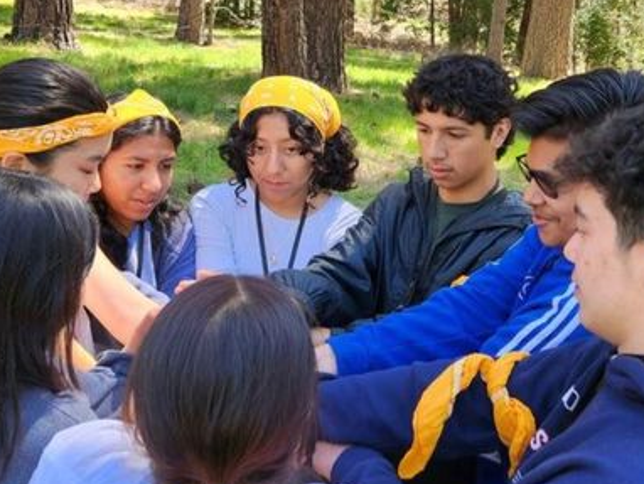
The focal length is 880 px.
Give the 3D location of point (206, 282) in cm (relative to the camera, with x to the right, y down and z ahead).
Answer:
(-16, 5, 121)

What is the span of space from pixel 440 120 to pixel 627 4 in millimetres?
18191

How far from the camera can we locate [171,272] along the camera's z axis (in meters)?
2.69

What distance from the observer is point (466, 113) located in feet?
7.27

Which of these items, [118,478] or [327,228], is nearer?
[118,478]

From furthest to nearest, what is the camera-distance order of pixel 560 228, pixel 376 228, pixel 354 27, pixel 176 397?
pixel 354 27 > pixel 376 228 > pixel 560 228 > pixel 176 397

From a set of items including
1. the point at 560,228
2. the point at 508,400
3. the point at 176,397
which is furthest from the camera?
the point at 560,228

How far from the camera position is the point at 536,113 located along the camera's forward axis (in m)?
1.84

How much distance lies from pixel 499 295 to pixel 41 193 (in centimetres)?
99

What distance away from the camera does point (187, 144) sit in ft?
21.9

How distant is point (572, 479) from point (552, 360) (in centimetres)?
40

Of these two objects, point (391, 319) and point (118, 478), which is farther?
point (391, 319)

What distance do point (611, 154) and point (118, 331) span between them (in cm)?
123

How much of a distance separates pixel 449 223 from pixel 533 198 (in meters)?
0.49

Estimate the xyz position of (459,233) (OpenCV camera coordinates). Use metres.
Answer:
(0.35, -0.02, 2.22)

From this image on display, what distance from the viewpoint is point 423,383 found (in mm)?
1560

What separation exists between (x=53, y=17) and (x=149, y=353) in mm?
10147

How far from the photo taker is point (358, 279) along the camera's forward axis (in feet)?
7.82

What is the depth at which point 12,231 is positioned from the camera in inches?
53.2

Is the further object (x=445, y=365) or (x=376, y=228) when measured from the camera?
(x=376, y=228)

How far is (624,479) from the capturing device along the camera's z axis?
1.06m

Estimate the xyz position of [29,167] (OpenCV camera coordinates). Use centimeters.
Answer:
(-68, -17, 205)

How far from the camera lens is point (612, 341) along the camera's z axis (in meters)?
1.27
